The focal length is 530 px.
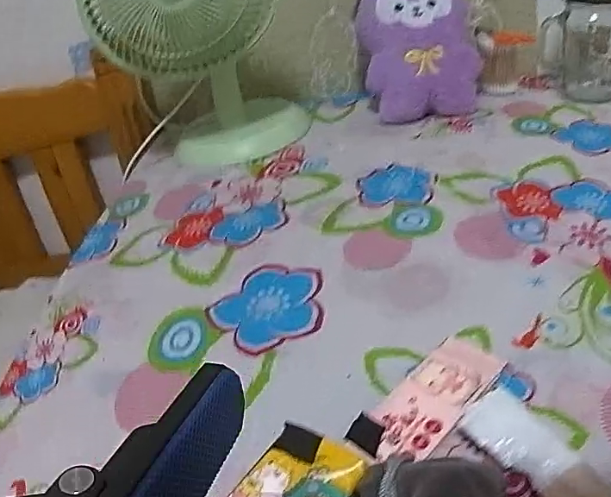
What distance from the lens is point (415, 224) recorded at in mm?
416

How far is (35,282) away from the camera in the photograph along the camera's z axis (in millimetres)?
633

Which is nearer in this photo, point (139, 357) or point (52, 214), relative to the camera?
point (139, 357)

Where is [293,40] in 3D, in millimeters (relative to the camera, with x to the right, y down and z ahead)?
(-27, -280, 692)

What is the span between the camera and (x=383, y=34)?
1.908 ft

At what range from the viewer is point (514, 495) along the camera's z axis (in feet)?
0.70

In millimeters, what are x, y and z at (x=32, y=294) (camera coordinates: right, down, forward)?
(-355, 61, 613)

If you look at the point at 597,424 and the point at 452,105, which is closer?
the point at 597,424

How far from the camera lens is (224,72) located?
59.5 centimetres

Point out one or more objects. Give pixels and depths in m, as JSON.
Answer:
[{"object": "grey drawstring pouch", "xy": [433, 495], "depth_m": 0.182}, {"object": "pink packet", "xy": [433, 396], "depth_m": 0.263}, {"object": "white tube", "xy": [541, 461], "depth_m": 0.204}, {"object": "floral counter", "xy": [317, 235], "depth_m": 0.433}]

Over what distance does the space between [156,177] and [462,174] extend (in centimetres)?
35.2

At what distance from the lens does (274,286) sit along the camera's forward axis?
15.37 inches

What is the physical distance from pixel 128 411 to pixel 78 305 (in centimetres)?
14.0

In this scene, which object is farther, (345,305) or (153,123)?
(153,123)

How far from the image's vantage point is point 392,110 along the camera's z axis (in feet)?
1.94

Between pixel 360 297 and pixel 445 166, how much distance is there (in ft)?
0.65

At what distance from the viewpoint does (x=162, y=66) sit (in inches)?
20.05

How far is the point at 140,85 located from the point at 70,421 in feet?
1.69
